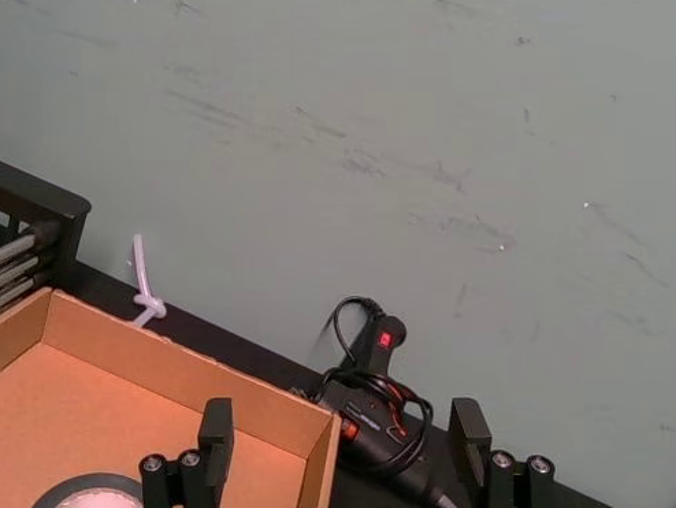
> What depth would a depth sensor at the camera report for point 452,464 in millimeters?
Its depth is about 398 mm.
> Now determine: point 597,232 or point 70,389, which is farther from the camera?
Point 597,232 lies farther out.
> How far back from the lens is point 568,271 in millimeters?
Around 391 mm.
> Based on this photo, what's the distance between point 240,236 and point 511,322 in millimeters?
Roughly 216 mm in a straight line.
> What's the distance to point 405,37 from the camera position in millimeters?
The depth is 356 mm.
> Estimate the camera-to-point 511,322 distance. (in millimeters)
Close to 410 mm.
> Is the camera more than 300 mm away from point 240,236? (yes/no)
yes
